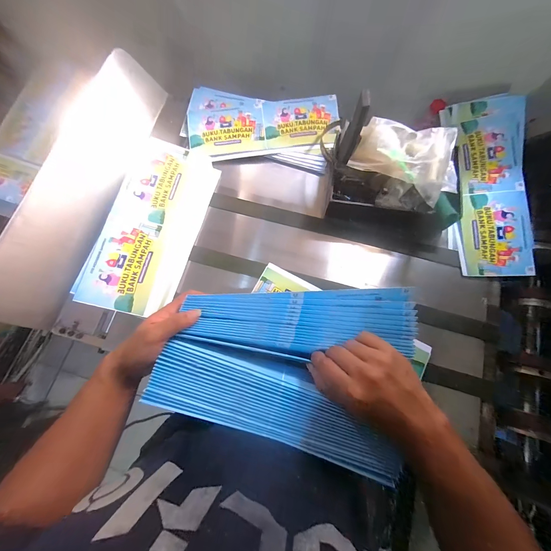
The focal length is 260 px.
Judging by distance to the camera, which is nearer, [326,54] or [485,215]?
[485,215]

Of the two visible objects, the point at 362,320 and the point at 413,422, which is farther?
the point at 362,320

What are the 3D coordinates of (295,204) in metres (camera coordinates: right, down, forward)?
(0.039, -0.139, 0.506)

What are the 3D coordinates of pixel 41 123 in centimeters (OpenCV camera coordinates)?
(-67.7, -43.9, 75.2)

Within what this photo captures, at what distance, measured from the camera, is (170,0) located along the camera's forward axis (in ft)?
1.979

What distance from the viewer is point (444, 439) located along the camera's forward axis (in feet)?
0.863

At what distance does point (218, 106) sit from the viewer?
545 mm

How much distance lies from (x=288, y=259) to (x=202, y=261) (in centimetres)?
16.5

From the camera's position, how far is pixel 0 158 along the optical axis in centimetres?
70.5

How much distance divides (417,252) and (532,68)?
0.460 metres

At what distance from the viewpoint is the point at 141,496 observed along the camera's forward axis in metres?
0.200

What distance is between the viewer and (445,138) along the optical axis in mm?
445

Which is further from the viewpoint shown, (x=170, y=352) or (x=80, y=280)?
(x=80, y=280)

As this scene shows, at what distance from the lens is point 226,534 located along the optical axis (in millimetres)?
188

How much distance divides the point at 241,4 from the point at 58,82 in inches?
22.38

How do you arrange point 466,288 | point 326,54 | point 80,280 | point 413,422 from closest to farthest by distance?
point 413,422, point 80,280, point 466,288, point 326,54

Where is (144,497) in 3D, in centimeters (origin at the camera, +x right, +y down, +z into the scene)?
(-10.1, 17.1, 20.0)

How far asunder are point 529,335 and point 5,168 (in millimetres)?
1272

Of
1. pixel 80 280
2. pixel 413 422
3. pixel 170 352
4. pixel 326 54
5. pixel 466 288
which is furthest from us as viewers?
pixel 326 54

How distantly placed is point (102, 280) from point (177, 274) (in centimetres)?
11.3

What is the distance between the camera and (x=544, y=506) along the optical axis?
38.4 cm

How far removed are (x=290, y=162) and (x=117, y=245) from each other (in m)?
0.356

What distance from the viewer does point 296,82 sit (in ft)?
2.238
